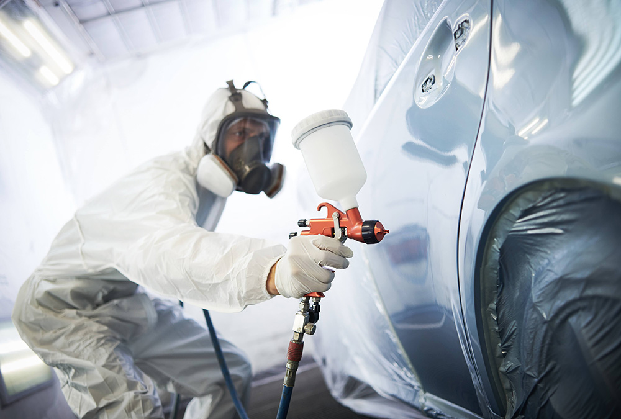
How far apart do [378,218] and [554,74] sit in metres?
0.56

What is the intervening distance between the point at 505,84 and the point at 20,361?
215 centimetres

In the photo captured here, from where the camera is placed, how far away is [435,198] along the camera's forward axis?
2.47 feet

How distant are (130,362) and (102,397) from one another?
6.7 inches

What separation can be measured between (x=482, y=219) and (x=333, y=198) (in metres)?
0.35

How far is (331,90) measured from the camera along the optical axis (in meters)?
2.26

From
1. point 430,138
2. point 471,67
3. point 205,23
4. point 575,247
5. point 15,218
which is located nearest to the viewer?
point 575,247

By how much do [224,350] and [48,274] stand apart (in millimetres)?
773

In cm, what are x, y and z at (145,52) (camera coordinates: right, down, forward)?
(-103, -98, 250)

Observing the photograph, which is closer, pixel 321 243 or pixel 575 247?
pixel 575 247

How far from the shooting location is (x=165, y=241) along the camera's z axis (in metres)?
1.04

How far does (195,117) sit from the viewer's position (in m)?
2.60

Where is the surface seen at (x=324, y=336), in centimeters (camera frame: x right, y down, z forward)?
(7, 66, 209)

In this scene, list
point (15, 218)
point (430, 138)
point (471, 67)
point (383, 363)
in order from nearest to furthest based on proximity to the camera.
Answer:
point (471, 67)
point (430, 138)
point (383, 363)
point (15, 218)

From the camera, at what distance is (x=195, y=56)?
256 centimetres

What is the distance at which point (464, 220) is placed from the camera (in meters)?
0.66

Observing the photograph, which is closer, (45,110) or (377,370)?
(377,370)

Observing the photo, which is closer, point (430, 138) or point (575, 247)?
point (575, 247)

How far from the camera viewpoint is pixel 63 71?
7.84 feet

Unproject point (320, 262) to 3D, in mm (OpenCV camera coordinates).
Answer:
(20, 113, 850)

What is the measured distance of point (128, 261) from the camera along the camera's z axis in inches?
44.4

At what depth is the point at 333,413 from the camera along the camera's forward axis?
5.54ft

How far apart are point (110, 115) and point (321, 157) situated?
7.22 ft
